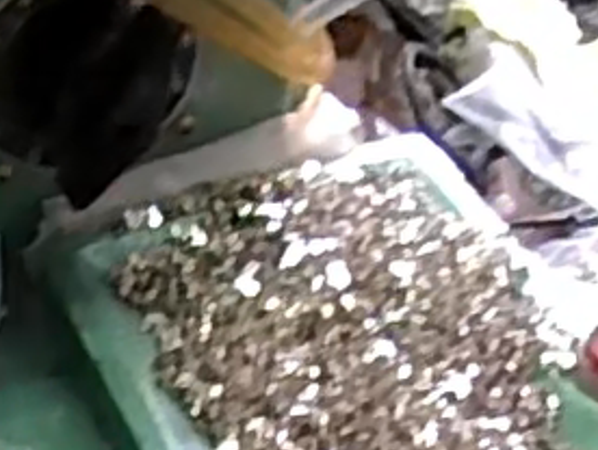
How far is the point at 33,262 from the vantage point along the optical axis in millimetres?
445

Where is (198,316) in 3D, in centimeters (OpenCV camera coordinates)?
(-3.3, 3.0, 42.2)

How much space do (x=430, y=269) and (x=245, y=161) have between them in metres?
0.083

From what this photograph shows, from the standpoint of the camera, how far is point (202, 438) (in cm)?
38.5

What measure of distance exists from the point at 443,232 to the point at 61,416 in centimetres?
14.2

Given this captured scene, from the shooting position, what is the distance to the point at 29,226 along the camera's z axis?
445 millimetres

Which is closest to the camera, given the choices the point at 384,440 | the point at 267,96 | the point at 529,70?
the point at 384,440

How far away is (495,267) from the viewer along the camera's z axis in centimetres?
43.3

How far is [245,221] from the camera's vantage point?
0.447m

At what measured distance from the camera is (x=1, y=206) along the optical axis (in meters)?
0.438

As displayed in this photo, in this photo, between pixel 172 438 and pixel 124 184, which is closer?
pixel 172 438

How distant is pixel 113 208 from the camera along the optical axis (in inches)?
17.79

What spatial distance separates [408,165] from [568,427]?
0.414 feet

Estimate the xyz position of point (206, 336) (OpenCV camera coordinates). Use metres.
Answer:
(-0.030, 0.036, 0.416)

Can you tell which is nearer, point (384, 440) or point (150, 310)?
point (384, 440)

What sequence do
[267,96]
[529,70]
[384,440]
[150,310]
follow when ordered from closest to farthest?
[384,440], [150,310], [267,96], [529,70]

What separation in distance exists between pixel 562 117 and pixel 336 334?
19.3 centimetres

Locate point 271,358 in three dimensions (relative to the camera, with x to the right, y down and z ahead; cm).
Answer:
(-0.9, 4.2, 40.8)

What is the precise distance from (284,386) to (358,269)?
5.0cm

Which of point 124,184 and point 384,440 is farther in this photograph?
point 124,184

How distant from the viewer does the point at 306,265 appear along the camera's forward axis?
1.408 ft

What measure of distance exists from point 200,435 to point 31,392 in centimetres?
7.6

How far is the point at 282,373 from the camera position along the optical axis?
1.326ft
